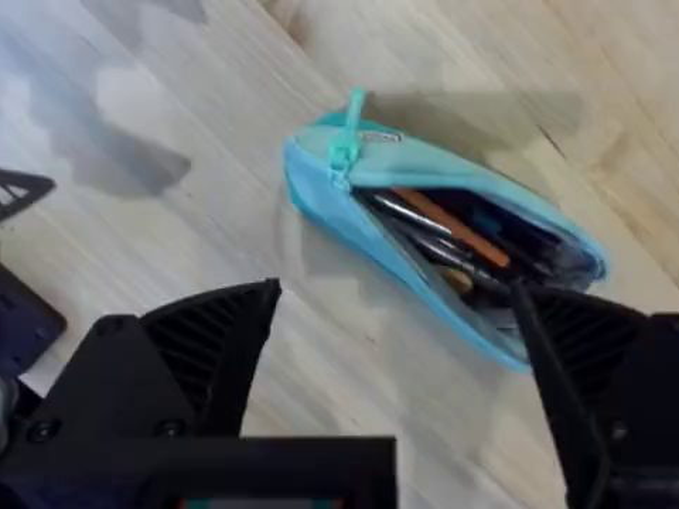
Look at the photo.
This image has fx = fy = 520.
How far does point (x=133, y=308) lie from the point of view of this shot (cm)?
approximately 43.7 centimetres

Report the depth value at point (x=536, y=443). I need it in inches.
approximately 17.1 inches

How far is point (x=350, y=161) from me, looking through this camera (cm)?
approximately 30.1 centimetres

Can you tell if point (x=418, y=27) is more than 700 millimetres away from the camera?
no

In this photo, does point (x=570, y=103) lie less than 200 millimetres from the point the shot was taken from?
no

